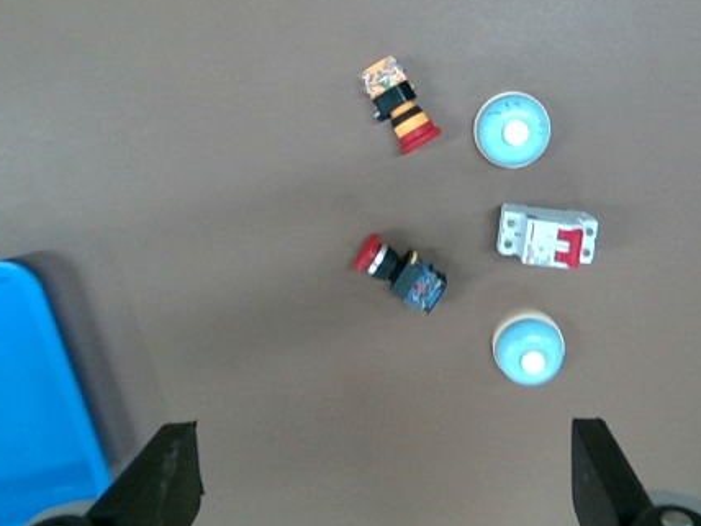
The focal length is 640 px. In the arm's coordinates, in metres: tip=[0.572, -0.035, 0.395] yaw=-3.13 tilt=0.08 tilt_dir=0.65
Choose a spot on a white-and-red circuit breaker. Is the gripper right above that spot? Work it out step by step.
White-and-red circuit breaker: at (544, 238)
Spot straight below the gripper: (439, 193)
Error right in the image ≈ 0.085 m
Error up in the image ≈ -0.025 m
Image right, in the arm's axes = (cos(yaw), sin(yaw)) = (cos(-3.13), sin(-3.13)) = (-1.000, -0.012)
Image up, in the arm's axes = (-sin(yaw), cos(yaw)) = (0.012, -1.000)
Move = error right · image right + error up · image up = 0.085 · (-1.000, -0.012) + (-0.025) · (0.012, -1.000) = (-0.085, 0.024) m
Goal = tip + move = (0.572, -0.035) + (-0.085, 0.024) = (0.487, -0.011) m
Distance to move = √((-0.085)² + 0.024²) = 0.088 m
Lined up (within 0.02 m)? 0.088 ≥ 0.02, so no
